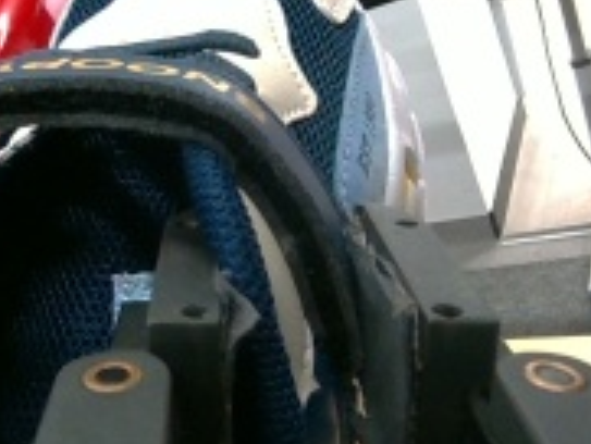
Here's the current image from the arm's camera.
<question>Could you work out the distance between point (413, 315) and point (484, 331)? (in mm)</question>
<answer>8mm</answer>
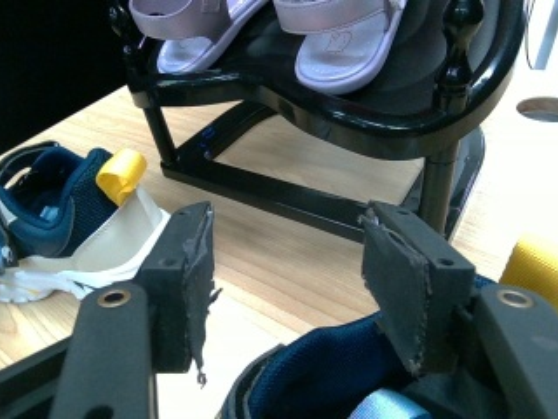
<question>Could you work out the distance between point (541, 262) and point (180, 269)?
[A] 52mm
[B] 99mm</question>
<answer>B</answer>
